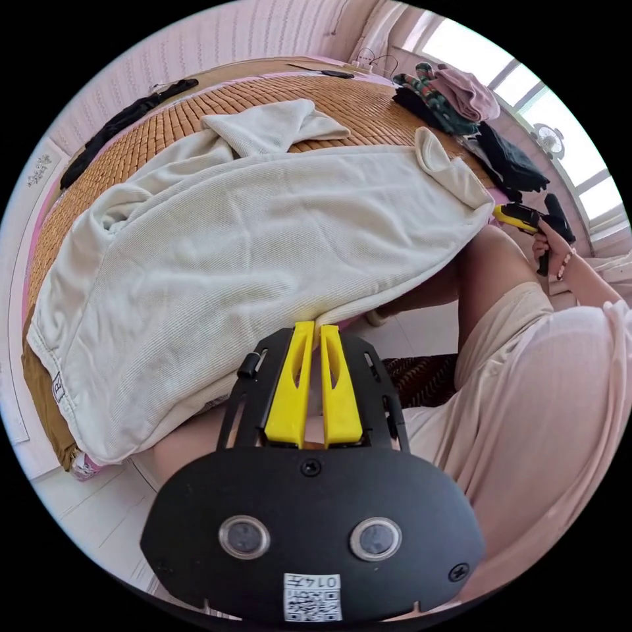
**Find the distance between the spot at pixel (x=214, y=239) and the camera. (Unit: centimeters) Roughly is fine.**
20 centimeters

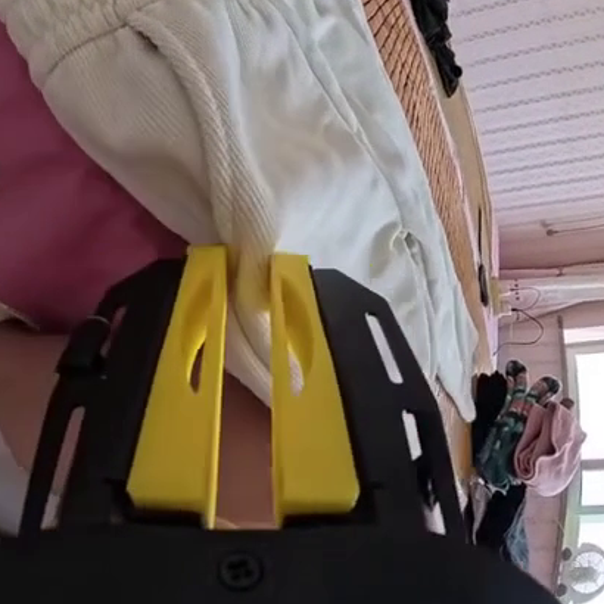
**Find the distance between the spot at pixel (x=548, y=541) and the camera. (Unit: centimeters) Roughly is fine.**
182 centimeters

